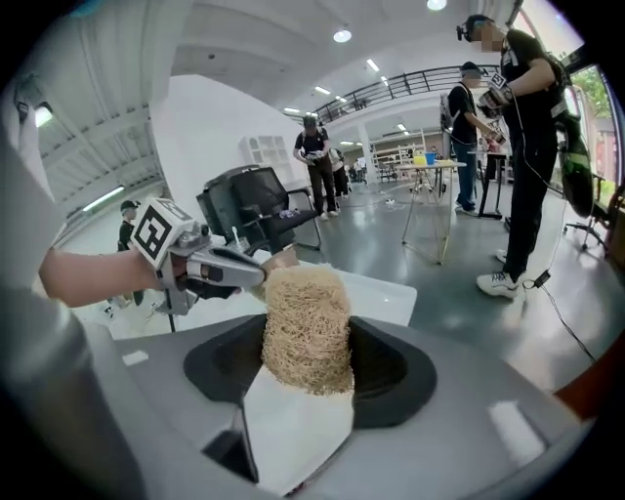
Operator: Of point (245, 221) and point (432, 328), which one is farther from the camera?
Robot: point (245, 221)
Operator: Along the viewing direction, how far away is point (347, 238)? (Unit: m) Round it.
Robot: 1.6
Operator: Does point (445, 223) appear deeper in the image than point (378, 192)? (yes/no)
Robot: No.
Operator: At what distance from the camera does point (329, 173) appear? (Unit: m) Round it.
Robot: 2.3
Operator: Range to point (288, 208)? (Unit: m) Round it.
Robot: 1.6
